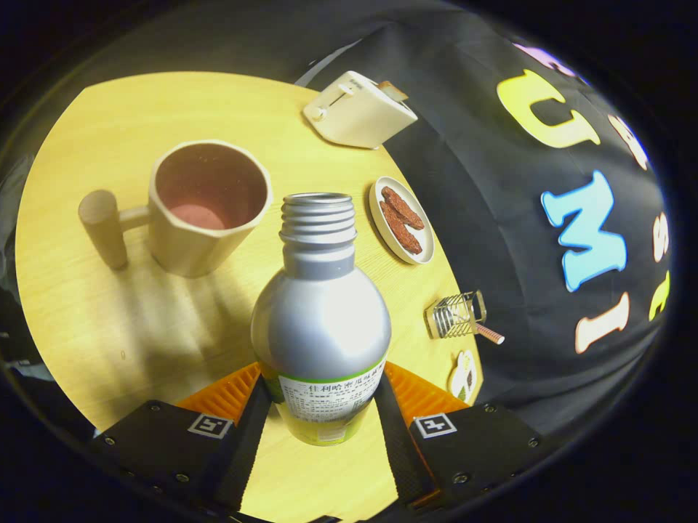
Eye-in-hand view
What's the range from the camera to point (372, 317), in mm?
91 millimeters
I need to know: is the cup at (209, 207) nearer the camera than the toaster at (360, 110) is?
Yes
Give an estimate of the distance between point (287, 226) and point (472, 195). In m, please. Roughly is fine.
0.69 meters
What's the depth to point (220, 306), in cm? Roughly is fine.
19 centimeters
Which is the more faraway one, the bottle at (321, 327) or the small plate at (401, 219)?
The small plate
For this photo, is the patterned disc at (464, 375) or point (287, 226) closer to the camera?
Point (287, 226)
